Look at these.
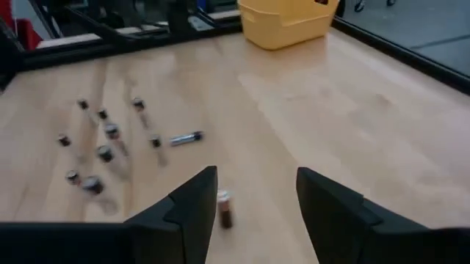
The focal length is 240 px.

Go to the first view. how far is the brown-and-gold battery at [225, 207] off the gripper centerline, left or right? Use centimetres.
2.0 left
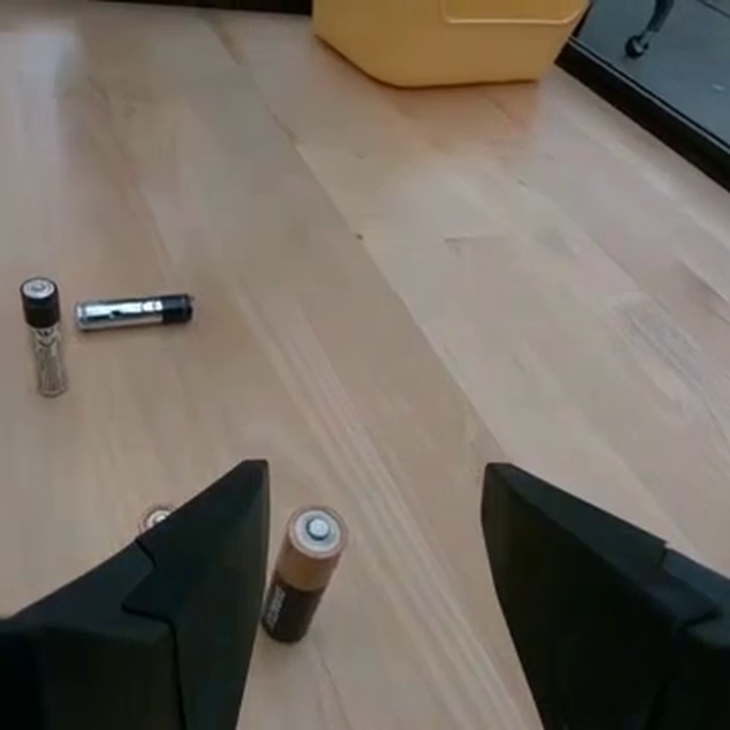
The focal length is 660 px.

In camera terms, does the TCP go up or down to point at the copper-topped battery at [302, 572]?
down
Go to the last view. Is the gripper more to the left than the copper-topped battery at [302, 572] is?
No
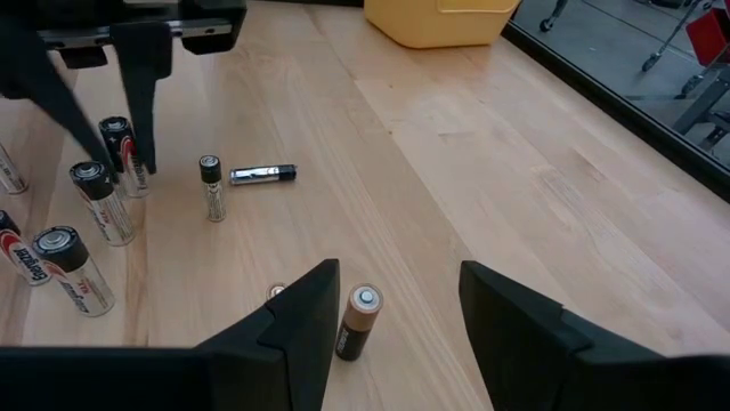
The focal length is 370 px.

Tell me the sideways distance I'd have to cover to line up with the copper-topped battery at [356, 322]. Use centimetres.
1.5 left
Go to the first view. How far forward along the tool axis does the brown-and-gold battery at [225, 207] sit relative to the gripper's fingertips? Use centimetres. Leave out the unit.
6.9
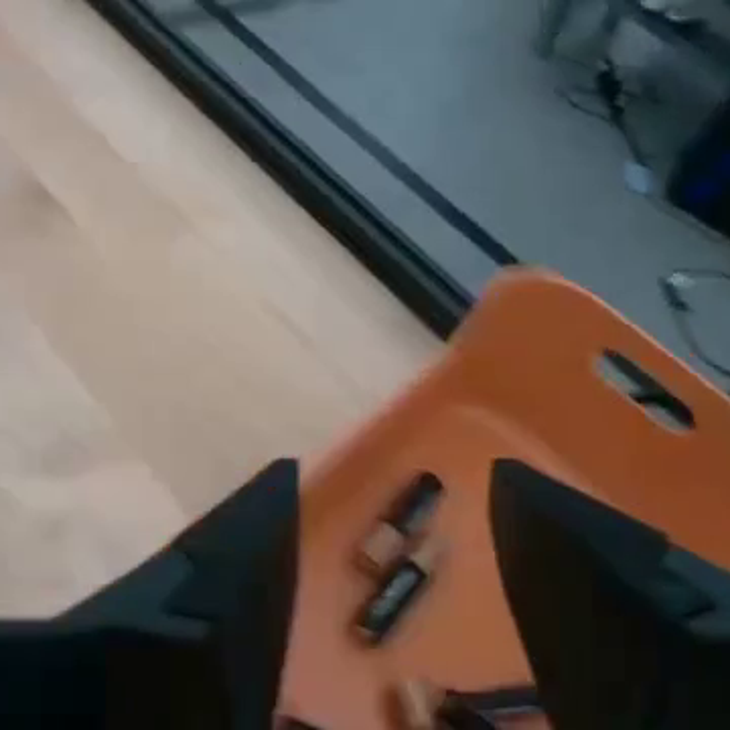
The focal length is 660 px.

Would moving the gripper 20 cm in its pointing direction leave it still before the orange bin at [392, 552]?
No
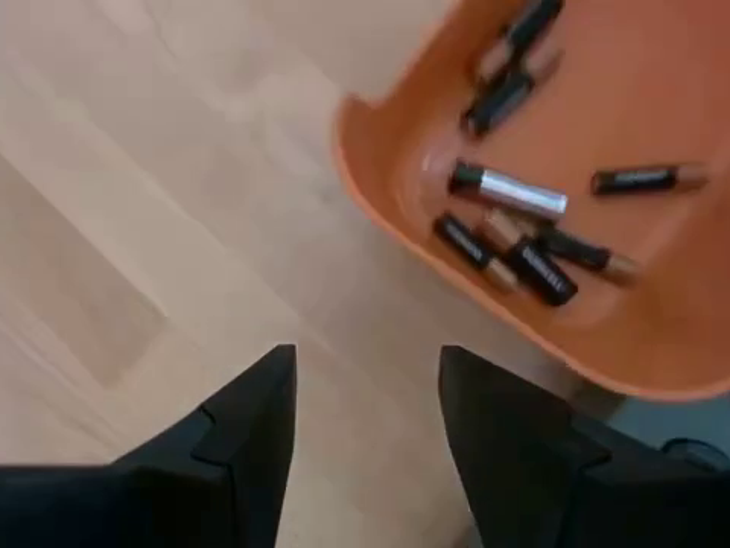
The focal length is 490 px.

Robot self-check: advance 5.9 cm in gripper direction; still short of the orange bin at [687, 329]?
No
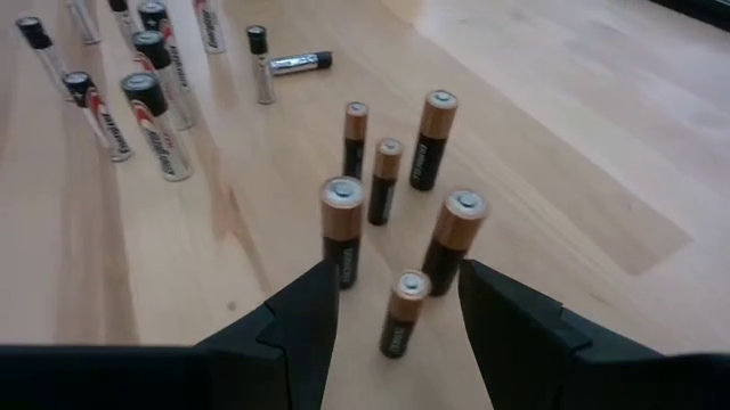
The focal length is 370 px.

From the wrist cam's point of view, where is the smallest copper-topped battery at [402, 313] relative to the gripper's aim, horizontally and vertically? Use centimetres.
0.1 left / 1.0 down
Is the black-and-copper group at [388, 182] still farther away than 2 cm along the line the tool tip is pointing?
Yes
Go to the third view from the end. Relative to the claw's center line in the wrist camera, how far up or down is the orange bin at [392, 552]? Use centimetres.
9.9 down
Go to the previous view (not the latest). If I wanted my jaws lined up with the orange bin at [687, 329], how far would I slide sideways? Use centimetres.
10.7 right
